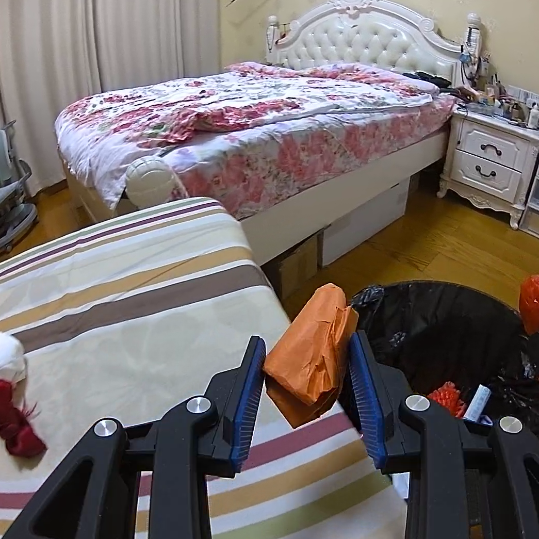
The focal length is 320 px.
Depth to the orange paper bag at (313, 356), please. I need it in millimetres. 107mm
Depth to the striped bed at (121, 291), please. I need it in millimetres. 238mm
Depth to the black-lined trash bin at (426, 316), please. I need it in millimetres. 344mm
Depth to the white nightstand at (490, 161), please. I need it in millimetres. 1420mm
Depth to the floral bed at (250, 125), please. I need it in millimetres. 705mm
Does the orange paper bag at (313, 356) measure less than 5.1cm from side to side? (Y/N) Y
